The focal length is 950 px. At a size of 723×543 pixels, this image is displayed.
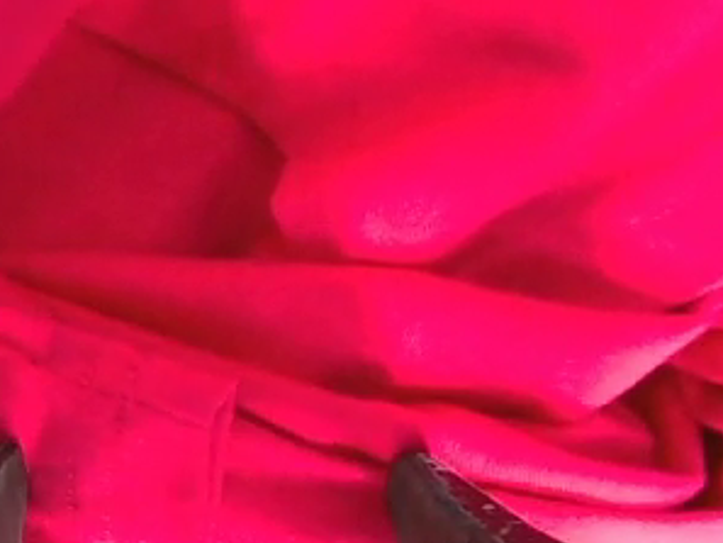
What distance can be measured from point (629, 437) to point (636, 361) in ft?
0.070

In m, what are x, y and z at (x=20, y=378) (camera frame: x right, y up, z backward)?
(-0.046, -0.014, -0.124)

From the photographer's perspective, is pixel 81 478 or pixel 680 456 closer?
pixel 81 478

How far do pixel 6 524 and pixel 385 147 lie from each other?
0.075 metres

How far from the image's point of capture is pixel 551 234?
145 mm

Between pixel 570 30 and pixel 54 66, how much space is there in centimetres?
7.0

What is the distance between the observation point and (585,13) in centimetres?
13.3

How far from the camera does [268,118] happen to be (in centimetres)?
14.4

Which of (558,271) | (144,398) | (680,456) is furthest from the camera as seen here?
(680,456)

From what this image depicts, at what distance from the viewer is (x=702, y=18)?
137 mm

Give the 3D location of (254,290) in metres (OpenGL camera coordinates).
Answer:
(-0.016, -0.003, -0.136)

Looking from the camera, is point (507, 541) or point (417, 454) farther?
point (417, 454)

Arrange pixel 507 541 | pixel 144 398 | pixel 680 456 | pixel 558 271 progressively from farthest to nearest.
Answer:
pixel 680 456, pixel 558 271, pixel 144 398, pixel 507 541

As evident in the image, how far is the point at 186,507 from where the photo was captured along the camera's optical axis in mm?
128

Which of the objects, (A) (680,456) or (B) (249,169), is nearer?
(B) (249,169)

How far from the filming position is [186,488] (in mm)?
128

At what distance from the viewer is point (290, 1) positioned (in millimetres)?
134

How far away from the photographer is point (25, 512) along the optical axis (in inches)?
4.97

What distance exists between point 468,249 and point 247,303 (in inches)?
1.32

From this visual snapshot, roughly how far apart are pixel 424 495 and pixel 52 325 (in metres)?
0.057

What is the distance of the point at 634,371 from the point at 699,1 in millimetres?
54

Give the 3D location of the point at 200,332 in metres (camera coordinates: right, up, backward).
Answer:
(-0.023, -0.009, -0.136)

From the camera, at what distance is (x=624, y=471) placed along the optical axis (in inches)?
6.36
